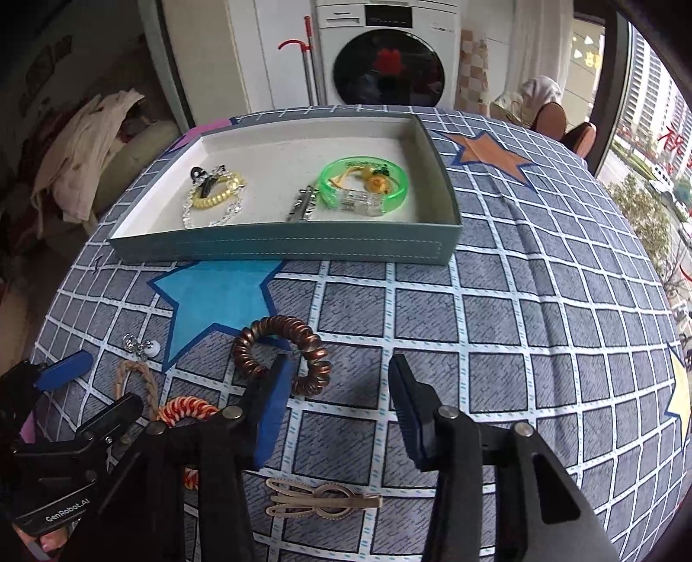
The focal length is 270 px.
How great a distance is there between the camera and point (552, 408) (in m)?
0.108

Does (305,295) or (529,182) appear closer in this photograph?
(305,295)

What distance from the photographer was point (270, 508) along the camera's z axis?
3.79 inches

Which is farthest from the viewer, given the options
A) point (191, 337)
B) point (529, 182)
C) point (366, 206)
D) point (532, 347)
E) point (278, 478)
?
point (529, 182)

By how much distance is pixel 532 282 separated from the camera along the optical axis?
0.517ft

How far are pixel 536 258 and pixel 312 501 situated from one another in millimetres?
223

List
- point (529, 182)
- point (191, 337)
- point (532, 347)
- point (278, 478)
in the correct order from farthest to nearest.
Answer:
point (529, 182)
point (191, 337)
point (532, 347)
point (278, 478)

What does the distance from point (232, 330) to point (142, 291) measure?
105 millimetres

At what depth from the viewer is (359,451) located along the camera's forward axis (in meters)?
0.112

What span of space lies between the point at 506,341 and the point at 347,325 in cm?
9.8

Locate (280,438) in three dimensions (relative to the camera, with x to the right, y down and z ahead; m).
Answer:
(-0.029, 0.071, 0.118)

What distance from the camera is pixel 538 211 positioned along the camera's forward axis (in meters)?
0.201

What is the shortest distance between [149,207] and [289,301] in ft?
0.688

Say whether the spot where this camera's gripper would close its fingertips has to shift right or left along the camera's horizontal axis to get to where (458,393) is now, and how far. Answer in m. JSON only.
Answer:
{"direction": "right", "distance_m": 0.062}

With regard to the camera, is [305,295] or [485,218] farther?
[485,218]

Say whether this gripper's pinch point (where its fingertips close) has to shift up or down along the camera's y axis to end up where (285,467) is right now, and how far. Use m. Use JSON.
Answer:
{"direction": "down", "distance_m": 0.048}

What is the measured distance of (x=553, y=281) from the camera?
0.507 ft

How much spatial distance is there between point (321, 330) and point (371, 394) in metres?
0.046

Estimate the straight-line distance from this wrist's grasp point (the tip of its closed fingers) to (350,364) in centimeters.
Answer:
1.1

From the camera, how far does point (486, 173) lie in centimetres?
23.6

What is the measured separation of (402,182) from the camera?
20.3 cm

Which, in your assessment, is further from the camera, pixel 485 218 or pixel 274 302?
pixel 485 218

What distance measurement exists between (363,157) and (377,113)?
0.095 metres

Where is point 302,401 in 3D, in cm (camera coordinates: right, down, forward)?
(-1.9, 5.5, 12.9)

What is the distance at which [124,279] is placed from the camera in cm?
19.1

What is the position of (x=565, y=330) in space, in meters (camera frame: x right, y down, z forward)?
(0.157, 0.024, 0.132)

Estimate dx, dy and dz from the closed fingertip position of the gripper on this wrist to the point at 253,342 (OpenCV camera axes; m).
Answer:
(-0.050, -0.009, 0.017)
